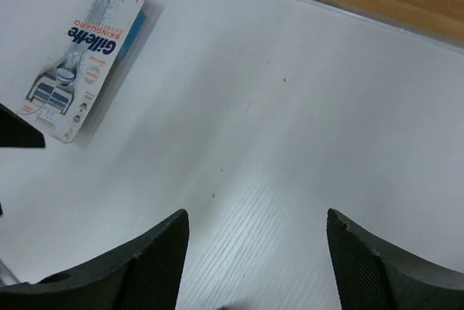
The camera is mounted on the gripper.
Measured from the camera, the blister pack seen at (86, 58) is 15 inches away.
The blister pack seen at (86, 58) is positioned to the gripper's left.
